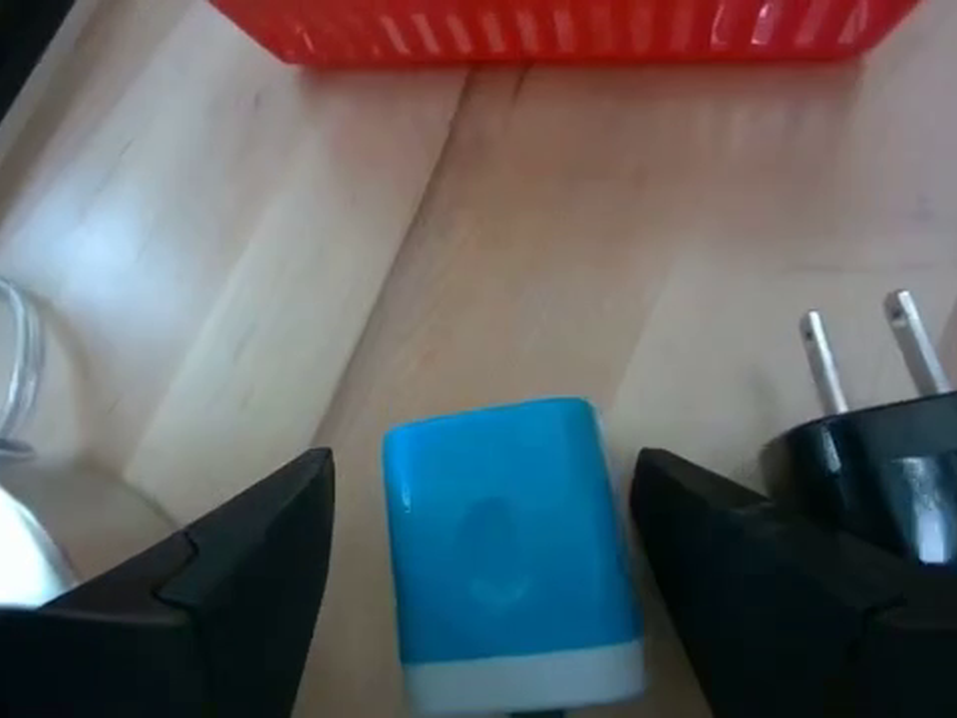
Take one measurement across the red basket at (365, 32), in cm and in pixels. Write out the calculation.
True size ≈ 12.4 cm
Opposite edges: (248, 32), (886, 32)
Apparent size = 886 − 248 = 638 px
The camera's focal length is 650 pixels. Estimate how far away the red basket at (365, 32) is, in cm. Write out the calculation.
Distance from the camera = focal length × true size ÷ apparent size = 650 × 12.4 ÷ 638 = 12.6 cm
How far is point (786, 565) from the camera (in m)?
0.068
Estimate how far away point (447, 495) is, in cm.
9.1
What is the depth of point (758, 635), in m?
0.073
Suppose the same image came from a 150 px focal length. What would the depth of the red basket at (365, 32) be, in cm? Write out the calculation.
Distance from the camera = focal length × true size ÷ apparent size = 150 × 12.4 ÷ 638 = 2.9 cm
